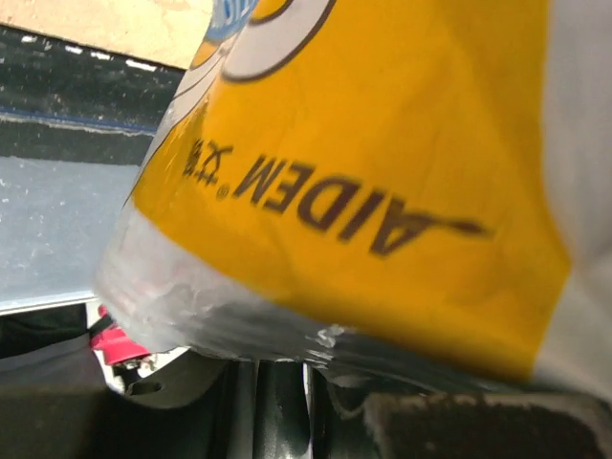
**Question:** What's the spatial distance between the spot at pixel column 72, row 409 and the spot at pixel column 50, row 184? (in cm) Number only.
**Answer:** 35.4

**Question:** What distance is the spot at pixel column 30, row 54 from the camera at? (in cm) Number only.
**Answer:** 21.3

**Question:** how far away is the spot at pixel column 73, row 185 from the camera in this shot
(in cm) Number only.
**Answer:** 34.0

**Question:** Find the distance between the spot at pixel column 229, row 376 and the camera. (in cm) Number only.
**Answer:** 7.8

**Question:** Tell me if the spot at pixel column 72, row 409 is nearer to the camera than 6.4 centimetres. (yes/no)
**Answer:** Yes.

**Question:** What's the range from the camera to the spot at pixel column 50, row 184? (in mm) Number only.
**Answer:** 327

